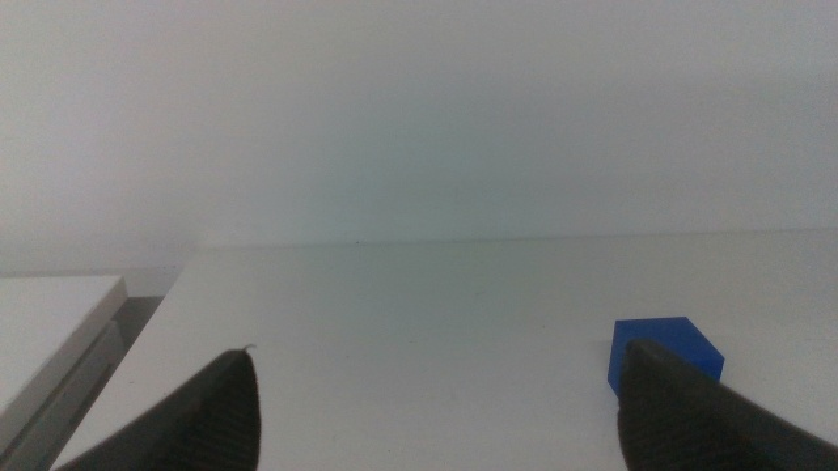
[INFO] the blue cube side relative to gripper (left/right): right
[INFO] the blue cube forward offset from the jaw tips along the gripper's axis: 241 mm
